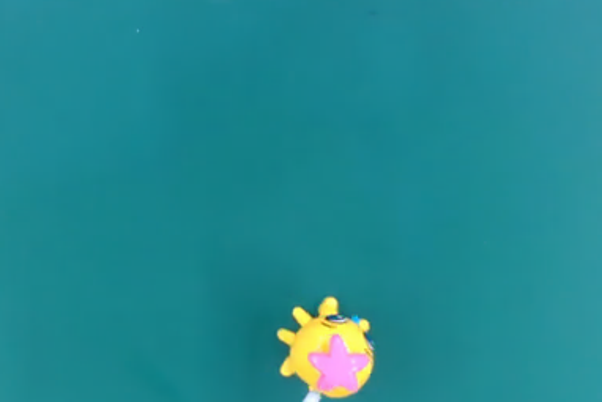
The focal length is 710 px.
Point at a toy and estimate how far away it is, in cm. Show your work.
Location: (331, 353)
Endpoints: (281, 366), (368, 337)
Size in pixels = √((368 − 281)² + (366 − 337)²) = 92 px
Actual size ≈ 5.7 cm
Depth = focal length × actual size ÷ size in pixels = 710 × 5.7 ÷ 92 = 44.0 cm
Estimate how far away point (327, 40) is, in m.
0.447
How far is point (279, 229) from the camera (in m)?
0.450
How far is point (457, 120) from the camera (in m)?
0.450
